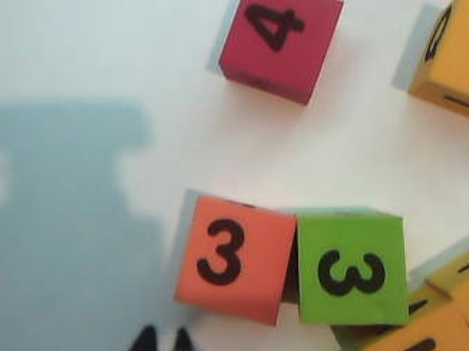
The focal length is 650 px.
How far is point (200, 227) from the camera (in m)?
0.319
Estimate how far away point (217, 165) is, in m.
0.373
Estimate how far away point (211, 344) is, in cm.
36.0
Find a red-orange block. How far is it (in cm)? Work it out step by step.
Location: (238, 245)
Edges: (224, 311), (249, 207)
Span in the image = sqrt((249 - 224)**2 + (311 - 207)**2) = 107 px
Real span ~ 5.1 cm
Depth = focal length * real span / span in the image = 650 * 5.1 / 107 = 31.0 cm
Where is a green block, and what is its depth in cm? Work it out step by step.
Location: (350, 252)
Edges: (350, 214), (354, 324)
Span in the image = sqrt((354 - 350)**2 + (324 - 214)**2) = 110 px
Real span ~ 5.1 cm
Depth = focal length * real span / span in the image = 650 * 5.1 / 110 = 30.1 cm
